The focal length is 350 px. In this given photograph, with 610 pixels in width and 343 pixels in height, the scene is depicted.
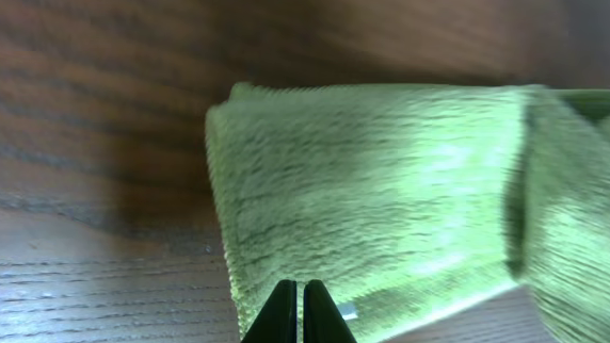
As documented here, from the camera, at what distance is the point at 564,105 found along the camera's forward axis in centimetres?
16.8

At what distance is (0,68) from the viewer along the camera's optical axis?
0.100 m

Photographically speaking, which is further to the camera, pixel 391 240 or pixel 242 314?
pixel 391 240

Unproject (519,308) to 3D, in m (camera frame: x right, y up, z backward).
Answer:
(0.132, -0.084, -0.212)

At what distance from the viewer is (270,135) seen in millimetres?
132

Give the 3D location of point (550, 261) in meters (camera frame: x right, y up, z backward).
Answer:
(0.112, -0.041, -0.158)

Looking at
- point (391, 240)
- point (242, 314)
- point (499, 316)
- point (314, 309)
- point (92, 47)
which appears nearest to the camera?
point (314, 309)

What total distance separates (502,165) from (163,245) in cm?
16.5

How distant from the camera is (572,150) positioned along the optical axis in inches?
6.18

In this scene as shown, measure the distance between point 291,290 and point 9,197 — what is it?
91 millimetres

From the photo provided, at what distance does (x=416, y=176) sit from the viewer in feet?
0.523

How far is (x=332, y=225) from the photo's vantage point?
5.64 inches

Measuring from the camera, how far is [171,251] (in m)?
0.123

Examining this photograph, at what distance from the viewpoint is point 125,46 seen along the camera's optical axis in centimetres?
11.3

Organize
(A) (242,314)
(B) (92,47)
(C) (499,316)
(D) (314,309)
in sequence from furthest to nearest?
1. (C) (499,316)
2. (A) (242,314)
3. (B) (92,47)
4. (D) (314,309)

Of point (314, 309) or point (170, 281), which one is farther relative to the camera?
point (170, 281)

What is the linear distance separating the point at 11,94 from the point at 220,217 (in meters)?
0.075

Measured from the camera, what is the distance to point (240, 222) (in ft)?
0.423

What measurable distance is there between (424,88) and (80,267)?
15.7cm

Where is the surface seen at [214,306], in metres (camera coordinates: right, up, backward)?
(-0.035, -0.052, -0.131)

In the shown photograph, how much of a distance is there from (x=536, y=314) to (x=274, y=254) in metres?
0.192

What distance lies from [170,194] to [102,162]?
0.94 inches
